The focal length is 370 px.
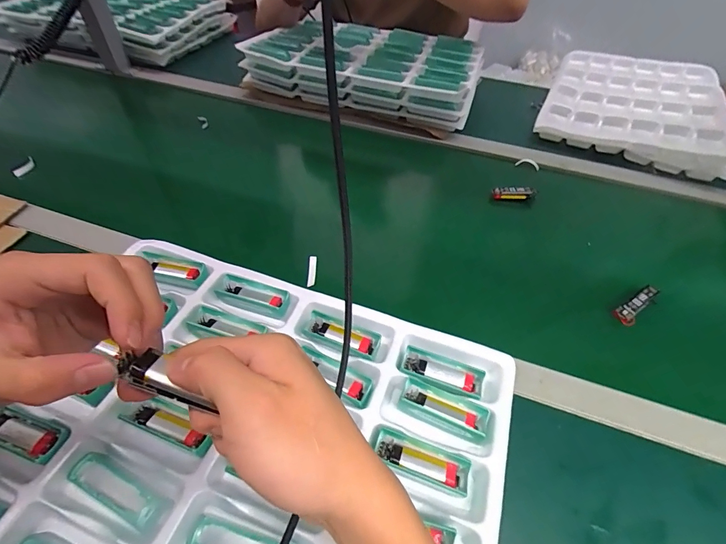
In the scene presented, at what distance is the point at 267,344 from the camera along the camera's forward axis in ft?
0.603

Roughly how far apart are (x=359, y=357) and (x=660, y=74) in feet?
3.268

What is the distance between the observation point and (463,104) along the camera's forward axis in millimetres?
659

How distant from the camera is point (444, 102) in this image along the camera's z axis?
67.1 cm

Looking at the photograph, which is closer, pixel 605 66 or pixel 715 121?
pixel 715 121

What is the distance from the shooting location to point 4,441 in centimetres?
30.2

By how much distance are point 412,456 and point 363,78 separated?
631 mm

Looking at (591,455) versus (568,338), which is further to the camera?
(568,338)

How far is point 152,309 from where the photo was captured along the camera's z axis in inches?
7.70

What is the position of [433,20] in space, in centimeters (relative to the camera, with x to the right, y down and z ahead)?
(17.2, -61.3, 89.7)

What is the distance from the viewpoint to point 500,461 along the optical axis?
0.307 metres

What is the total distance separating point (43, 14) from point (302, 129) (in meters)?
0.608

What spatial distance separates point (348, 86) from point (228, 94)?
0.846 feet

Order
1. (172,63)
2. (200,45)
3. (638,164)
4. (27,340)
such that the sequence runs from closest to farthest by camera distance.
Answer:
(27,340) < (638,164) < (172,63) < (200,45)

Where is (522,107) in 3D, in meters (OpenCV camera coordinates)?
(0.411, -0.423, 0.949)

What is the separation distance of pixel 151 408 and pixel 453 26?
3.468 feet

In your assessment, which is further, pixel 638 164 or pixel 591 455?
pixel 638 164

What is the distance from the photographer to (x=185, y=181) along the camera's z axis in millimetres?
573

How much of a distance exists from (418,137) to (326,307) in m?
0.446

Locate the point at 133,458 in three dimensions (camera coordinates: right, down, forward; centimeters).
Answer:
(-19.1, 15.5, 30.6)

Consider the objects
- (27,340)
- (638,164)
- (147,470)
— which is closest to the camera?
(27,340)

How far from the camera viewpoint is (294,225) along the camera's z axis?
0.663 m

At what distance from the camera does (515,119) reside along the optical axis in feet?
3.157
